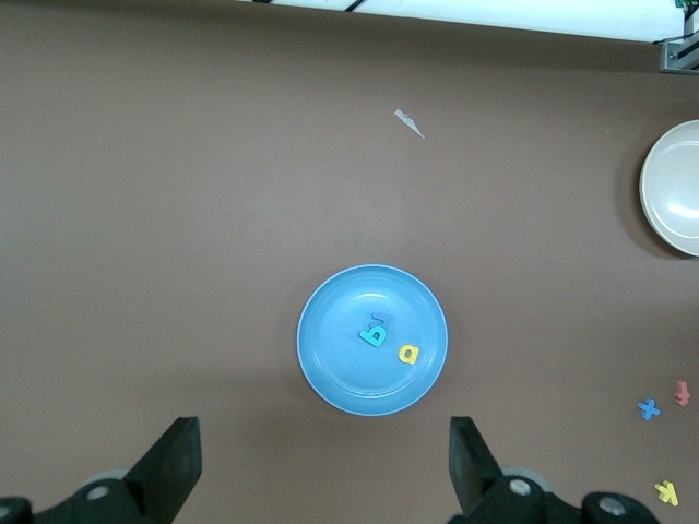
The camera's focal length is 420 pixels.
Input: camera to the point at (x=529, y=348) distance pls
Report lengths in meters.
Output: Around 0.594m.
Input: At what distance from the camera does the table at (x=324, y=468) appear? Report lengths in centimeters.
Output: Around 56.7cm.
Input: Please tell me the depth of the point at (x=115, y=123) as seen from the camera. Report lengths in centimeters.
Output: Around 56.1cm.
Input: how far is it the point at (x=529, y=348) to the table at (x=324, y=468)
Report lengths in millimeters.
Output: Around 327mm.
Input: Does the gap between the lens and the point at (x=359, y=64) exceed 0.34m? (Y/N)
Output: Y.
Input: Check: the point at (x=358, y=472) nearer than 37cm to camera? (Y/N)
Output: N.
